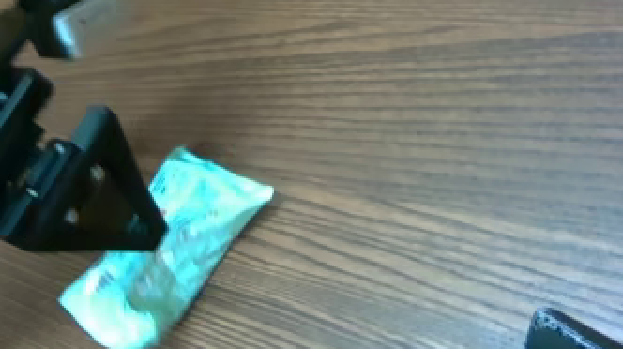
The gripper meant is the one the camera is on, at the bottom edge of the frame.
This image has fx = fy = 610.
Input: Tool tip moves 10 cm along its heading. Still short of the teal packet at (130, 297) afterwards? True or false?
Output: true
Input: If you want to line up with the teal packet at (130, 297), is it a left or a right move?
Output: left
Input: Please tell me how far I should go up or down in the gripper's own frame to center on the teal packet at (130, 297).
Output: 16.2 cm down
